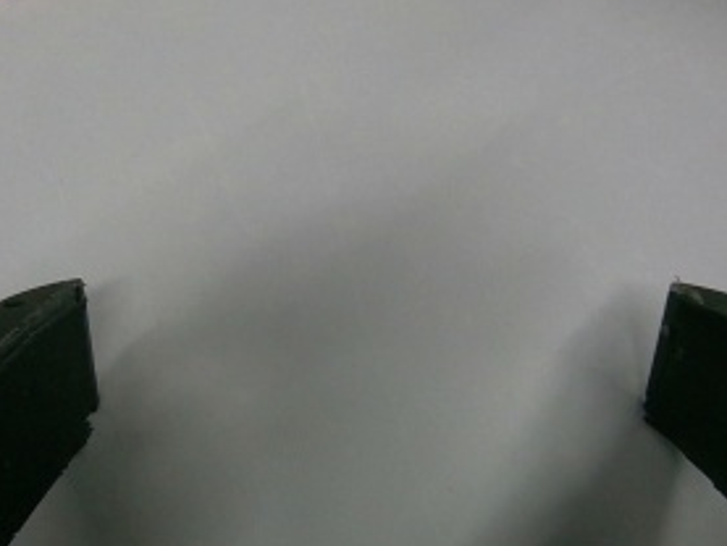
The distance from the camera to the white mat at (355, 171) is 12 cm.
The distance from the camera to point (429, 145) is 13 cm.
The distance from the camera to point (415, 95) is 13 cm.
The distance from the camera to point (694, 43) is 14 cm.
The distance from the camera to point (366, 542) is 9 cm.
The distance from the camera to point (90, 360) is 8 cm.
